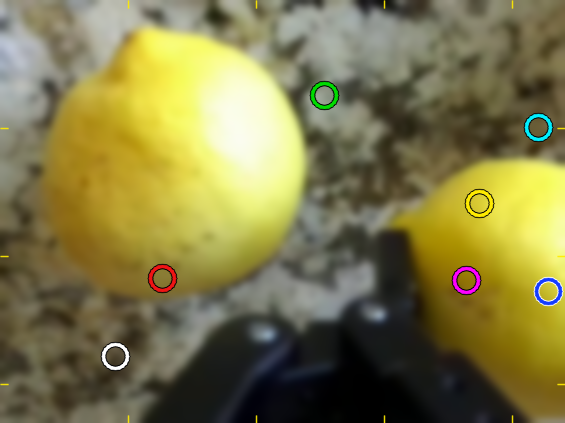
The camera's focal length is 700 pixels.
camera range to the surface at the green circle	8.3 inches
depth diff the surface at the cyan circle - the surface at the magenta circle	2.8 inches
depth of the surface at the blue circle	5.1 inches
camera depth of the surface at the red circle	6.8 inches
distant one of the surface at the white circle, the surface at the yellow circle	The surface at the white circle
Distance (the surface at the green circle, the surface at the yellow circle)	3.1 inches
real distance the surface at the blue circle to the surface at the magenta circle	0.7 inches
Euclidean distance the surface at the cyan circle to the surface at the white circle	6.3 inches
